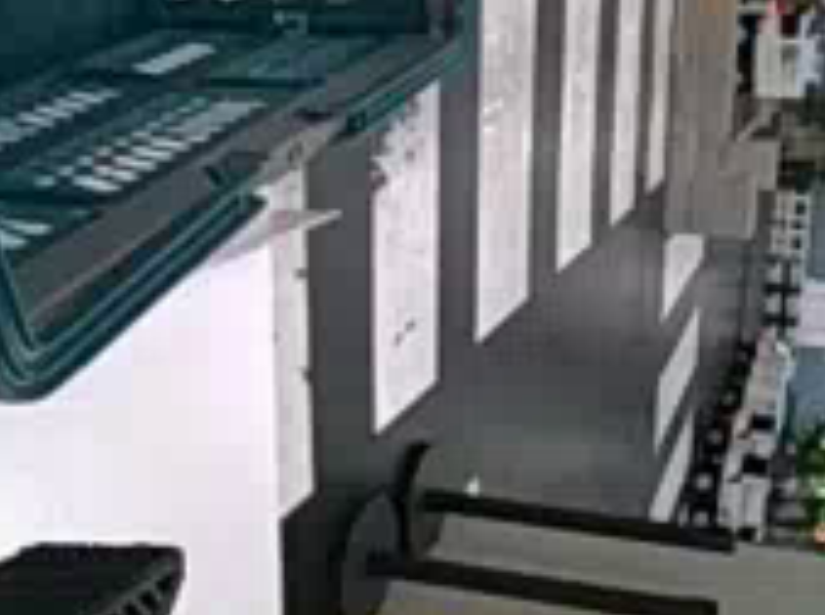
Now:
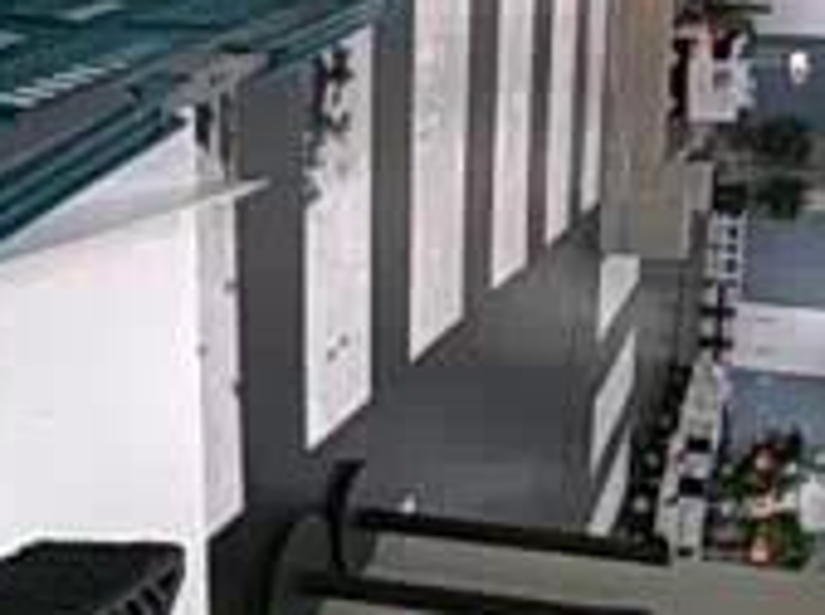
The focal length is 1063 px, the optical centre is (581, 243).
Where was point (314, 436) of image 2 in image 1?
[383, 418]
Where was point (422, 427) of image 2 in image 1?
[488, 408]
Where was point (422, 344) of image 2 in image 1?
[487, 325]
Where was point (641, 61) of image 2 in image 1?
[708, 38]
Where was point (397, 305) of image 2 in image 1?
[464, 287]
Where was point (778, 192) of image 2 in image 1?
out of view
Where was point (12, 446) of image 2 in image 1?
[93, 488]
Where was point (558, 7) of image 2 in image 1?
out of view
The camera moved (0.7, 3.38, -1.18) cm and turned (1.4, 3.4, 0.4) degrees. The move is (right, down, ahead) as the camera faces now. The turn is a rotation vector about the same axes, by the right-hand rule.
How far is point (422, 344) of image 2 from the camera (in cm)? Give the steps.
Match in image 1: (487, 325)
Lens distortion: small
Without the rotation = (487, 325) rotated by (-1.4, -3.4, -0.4) degrees = (423, 353)
Disparity in y = 353 - 344 = 9 px, too small to triangulate
Depth by eye: about 343.1 cm
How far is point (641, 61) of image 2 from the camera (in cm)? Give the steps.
Match in image 1: (708, 38)
Lens distortion: small
Without the rotation = (708, 38) rotated by (-1.4, -3.4, -0.4) degrees = (643, 65)
Disparity in y = 65 - 61 = 4 px, too small to triangulate
Depth by eye: about 706.4 cm
